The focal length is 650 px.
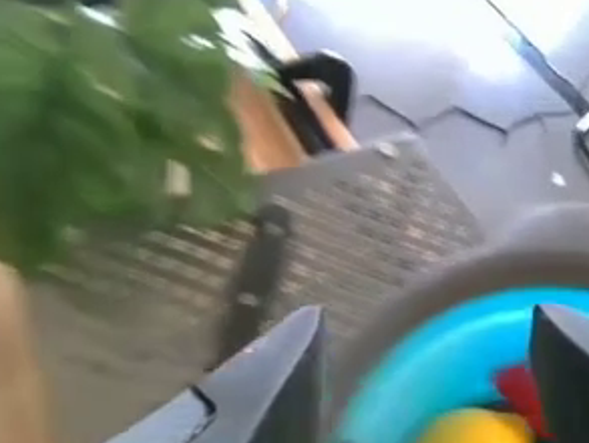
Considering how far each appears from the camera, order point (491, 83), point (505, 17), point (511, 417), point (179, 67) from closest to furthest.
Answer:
point (511, 417) < point (179, 67) < point (491, 83) < point (505, 17)

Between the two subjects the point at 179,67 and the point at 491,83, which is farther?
the point at 491,83

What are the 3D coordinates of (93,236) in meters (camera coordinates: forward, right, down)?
(0.305, -0.089, 0.007)

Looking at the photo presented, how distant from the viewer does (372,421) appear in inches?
8.19

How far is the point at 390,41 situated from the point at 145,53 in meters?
1.854

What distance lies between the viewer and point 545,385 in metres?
0.094

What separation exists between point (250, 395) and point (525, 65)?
7.010ft

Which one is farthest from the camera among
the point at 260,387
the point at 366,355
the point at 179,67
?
the point at 179,67

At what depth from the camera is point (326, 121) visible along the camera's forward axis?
0.553 m

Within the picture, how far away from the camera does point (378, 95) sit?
186.9 cm

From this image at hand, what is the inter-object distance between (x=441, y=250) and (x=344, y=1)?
1.973 meters

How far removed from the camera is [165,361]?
27.7cm

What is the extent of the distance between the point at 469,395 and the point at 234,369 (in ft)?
0.585

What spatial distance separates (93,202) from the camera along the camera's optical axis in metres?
0.276

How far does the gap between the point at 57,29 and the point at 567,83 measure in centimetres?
197.3

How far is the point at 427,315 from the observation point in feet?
0.715

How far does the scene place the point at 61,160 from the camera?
10.51 inches

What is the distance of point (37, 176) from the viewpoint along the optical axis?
0.273m

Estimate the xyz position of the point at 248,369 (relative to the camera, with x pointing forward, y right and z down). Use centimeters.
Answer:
(8.0, -0.5, 1.8)

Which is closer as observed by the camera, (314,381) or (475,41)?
(314,381)

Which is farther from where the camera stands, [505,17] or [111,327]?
[505,17]

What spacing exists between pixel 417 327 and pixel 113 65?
15.6 cm

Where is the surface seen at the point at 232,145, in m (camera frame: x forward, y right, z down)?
(0.321, -0.029, -0.036)
